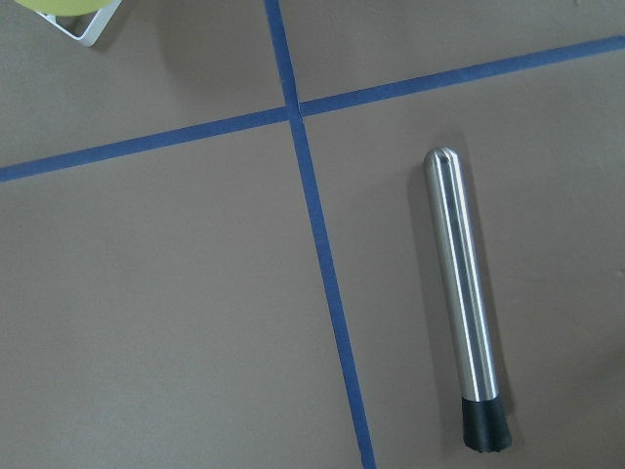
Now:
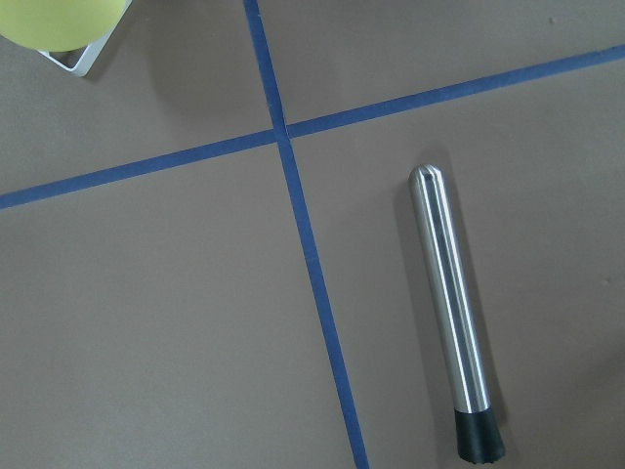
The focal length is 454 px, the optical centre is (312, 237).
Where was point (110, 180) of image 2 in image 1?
[117, 154]
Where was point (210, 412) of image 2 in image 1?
[214, 394]
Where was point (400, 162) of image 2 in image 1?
[415, 144]
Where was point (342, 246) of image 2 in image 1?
[353, 229]
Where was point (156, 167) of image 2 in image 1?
[164, 142]
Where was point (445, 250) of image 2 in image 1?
[459, 235]
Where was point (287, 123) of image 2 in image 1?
[300, 101]
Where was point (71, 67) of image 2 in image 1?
[79, 36]
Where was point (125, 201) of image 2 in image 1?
[131, 177]
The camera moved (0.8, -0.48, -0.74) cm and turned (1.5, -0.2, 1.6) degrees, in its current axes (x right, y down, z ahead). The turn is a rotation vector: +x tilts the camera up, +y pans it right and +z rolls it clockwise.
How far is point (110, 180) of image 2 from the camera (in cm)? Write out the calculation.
Match in image 1: (117, 154)
Lens distortion: small
Corrected for the turn = (117, 154) rotated by (-1.5, 0.2, -1.6) degrees = (118, 172)
Parallax in x = 118 - 110 = 8 px, too small to triangulate
Estimated depth ≈ 32.7 cm
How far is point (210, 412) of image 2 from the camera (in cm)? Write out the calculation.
Match in image 1: (214, 394)
Lens distortion: small
Corrected for the turn = (214, 394) rotated by (-1.5, 0.2, -1.6) degrees = (219, 410)
Parallax in x = 219 - 210 = 9 px, too small to triangulate
Estimated depth ≈ 33.6 cm
